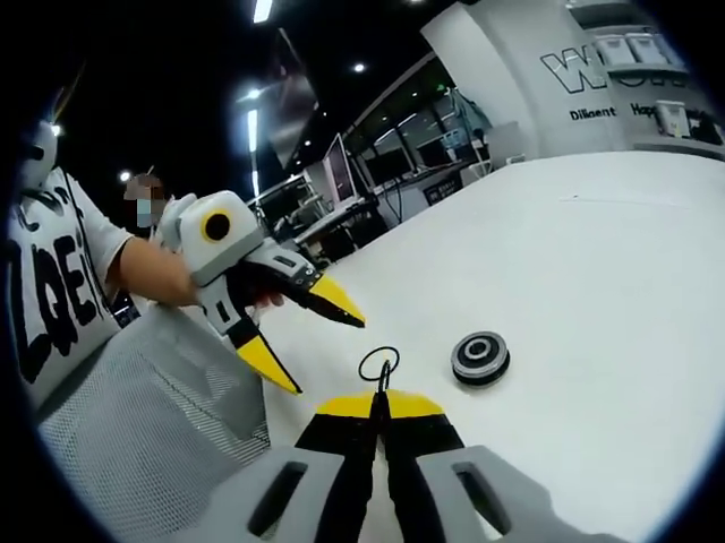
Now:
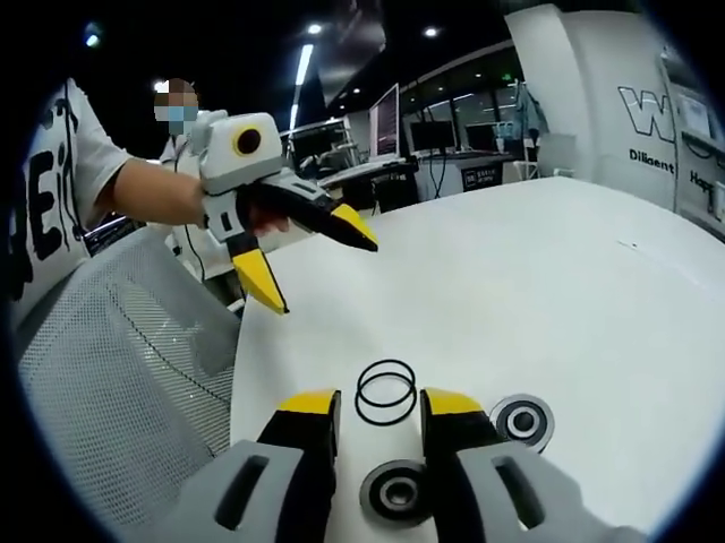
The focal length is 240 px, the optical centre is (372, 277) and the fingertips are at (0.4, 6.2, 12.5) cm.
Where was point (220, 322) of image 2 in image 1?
[245, 379]
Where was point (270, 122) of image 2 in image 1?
[233, 200]
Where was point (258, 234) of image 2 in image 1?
[260, 307]
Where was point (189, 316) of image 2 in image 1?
[219, 376]
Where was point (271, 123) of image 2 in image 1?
[235, 200]
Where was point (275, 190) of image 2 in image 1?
[260, 268]
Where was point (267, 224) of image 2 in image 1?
[266, 296]
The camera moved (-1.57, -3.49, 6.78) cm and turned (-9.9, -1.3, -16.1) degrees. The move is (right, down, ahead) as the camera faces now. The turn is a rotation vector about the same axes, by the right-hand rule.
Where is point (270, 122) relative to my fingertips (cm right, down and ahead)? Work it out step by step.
In image 1: (233, 200)
Lens distortion: too large to triangulate
Depth ≈ 16.4 cm
Right of the camera ≈ -8.9 cm
Down from the camera ≈ -13.6 cm
Offset = (right, down, depth) - fingertips = (-8.9, -13.6, 16.4) - (0.4, 6.2, 12.5) = (-9.3, -19.8, 3.9) cm
Between the fingers? no
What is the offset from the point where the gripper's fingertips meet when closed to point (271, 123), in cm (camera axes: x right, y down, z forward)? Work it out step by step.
In image 1: (235, 200)
Lens distortion: too large to triangulate
Depth ≈ 16.7 cm
Right of the camera ≈ -9.0 cm
Down from the camera ≈ -13.6 cm
Offset = (right, down, depth) - fingertips = (-9.0, -13.6, 16.7) - (0.4, 6.2, 12.5) = (-9.4, -19.8, 4.2) cm
Between the fingers? no
